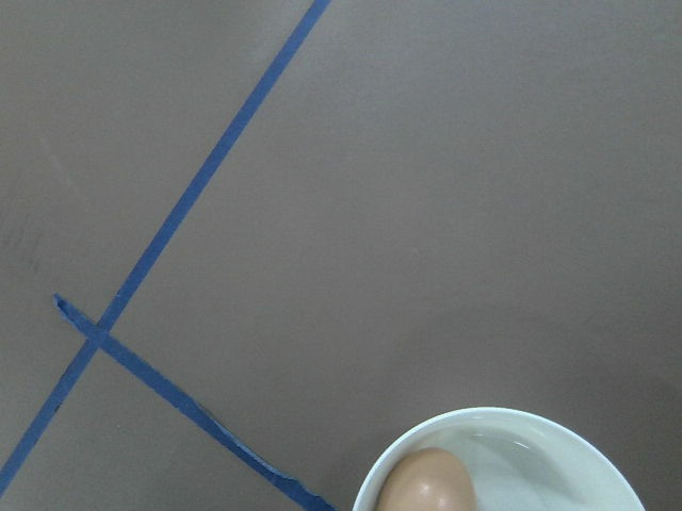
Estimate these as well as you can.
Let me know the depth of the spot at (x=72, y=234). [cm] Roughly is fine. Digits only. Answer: 32
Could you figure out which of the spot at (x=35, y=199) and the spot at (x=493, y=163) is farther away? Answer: spot at (x=35, y=199)
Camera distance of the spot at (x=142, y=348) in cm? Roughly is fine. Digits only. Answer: 29
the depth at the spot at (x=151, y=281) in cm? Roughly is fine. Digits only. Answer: 30
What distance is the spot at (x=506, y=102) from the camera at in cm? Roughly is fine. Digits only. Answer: 28
